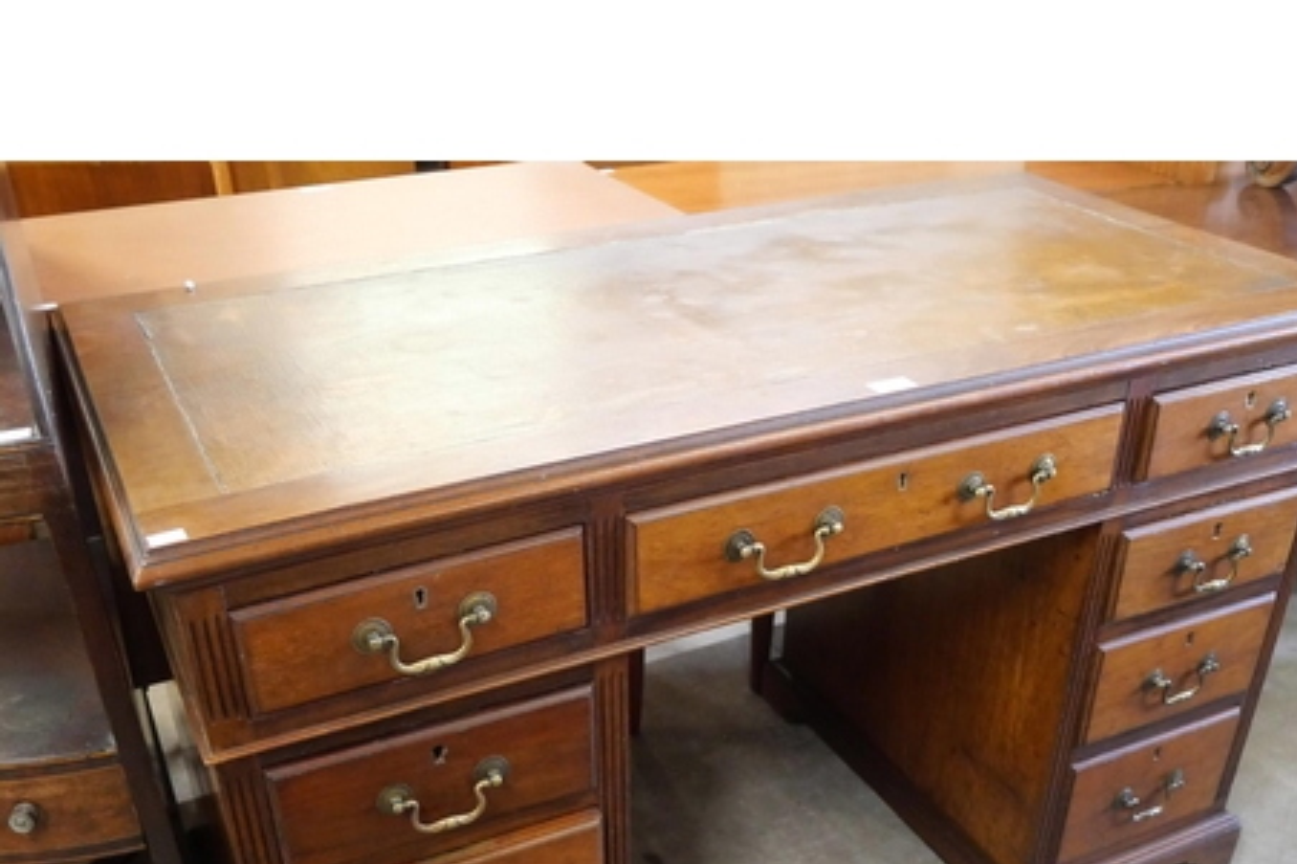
The estimated depth of the desk top at (x=638, y=360) from the camera is 172 cm.
The longest side of the drawer at (x=865, y=509) is approximately 42 cm.
The estimated length of the brass hardware at (x=426, y=664) is 11 cm.
The brass hardware at (x=426, y=664) appears at a camera distance of 157 cm.
